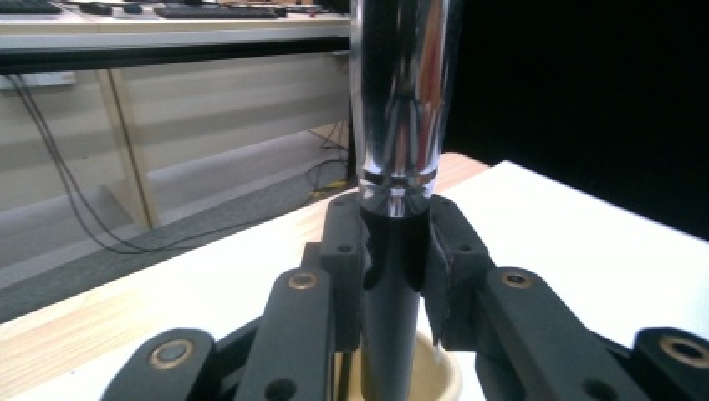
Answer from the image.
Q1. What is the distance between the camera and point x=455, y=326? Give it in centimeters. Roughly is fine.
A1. roughly 8 cm

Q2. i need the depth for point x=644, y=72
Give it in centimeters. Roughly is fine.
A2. roughly 76 cm

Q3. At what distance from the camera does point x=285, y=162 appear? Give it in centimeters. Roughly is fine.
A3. roughly 193 cm

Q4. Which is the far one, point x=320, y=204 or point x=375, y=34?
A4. point x=320, y=204

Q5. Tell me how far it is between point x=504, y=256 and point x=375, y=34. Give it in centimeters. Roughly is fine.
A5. roughly 37 cm

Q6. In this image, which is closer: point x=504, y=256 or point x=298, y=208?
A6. point x=504, y=256

